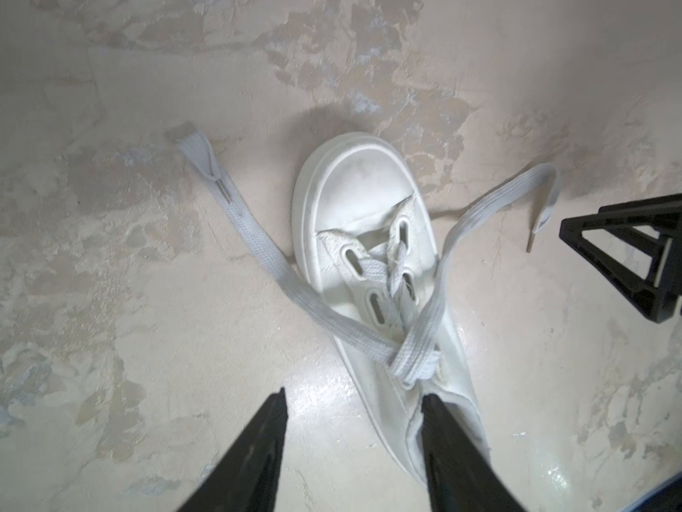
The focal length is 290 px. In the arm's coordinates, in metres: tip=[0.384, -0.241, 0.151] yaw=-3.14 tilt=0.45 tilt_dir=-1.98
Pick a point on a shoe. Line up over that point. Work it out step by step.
Shoe: at (365, 249)
Where the gripper would land: (324, 328)
Offset right in the picture ~ 0.027 m
Offset up in the picture ~ 0.045 m
Picture right, in the arm's axes = (cos(yaw), sin(yaw)) = (cos(-3.14), sin(-3.14)) = (-1.000, -0.002)
Picture up, in the arm's axes = (-sin(yaw), cos(yaw)) = (0.002, -1.000)
Move = offset right * picture right + offset up * picture up = 0.027 * (-1.000, -0.002) + 0.045 * (0.002, -1.000) = (-0.027, -0.045) m
New position = tip + move = (0.384, -0.241) + (-0.027, -0.045) = (0.357, -0.286) m
Length of the move = sqrt((-0.027)**2 + (-0.045)**2) = 0.052 m
Already lined up (within 0.02 m)? 0.052 >= 0.02, so no
